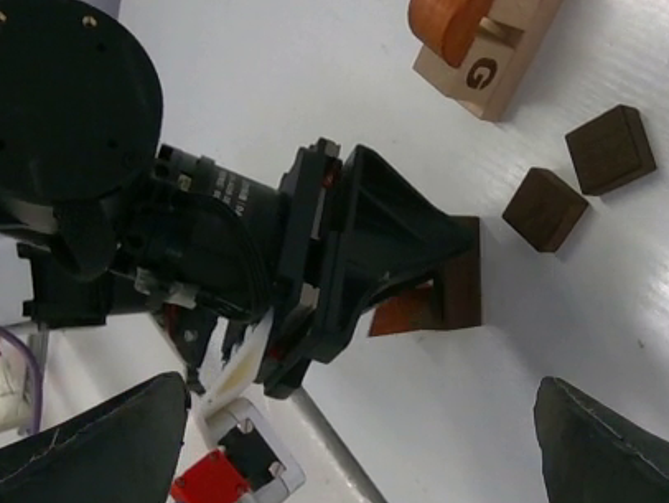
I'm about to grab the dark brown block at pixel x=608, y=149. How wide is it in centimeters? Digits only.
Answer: 3.2
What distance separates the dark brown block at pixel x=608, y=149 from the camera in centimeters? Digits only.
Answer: 27.6
